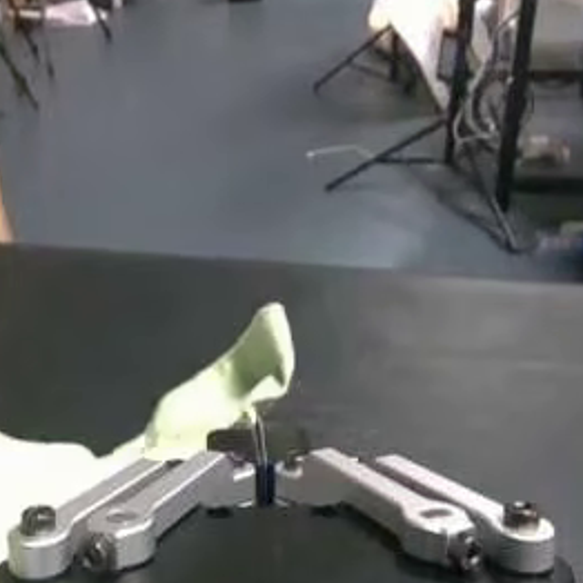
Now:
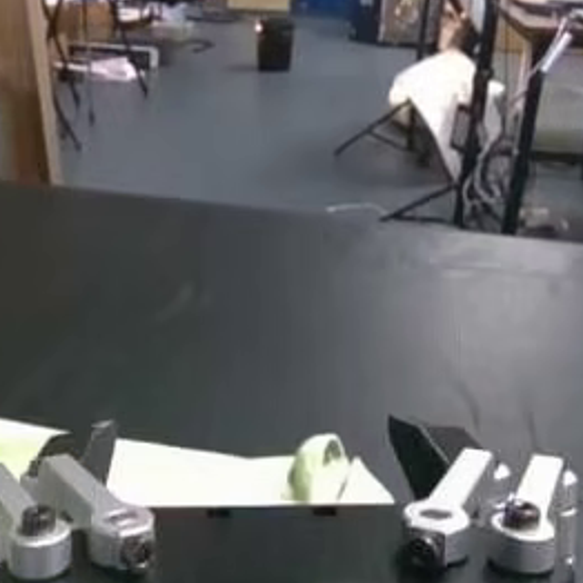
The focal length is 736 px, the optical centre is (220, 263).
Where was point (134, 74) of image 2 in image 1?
[95, 17]
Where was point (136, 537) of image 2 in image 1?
moved
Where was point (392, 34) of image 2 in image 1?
out of view
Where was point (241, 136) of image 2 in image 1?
[212, 78]
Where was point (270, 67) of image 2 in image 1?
out of view
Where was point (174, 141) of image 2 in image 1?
[140, 89]
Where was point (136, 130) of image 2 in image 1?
[99, 79]
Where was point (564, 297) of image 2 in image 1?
out of view
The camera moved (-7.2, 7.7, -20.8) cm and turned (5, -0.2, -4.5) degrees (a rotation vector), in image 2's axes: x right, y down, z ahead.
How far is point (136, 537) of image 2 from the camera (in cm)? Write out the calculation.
Match in image 1: it moved, so can't triangulate
Depth ≈ 14.8 cm
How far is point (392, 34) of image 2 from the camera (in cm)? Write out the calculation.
Match in image 1: out of view, so can't triangulate
Depth ≈ 608.2 cm
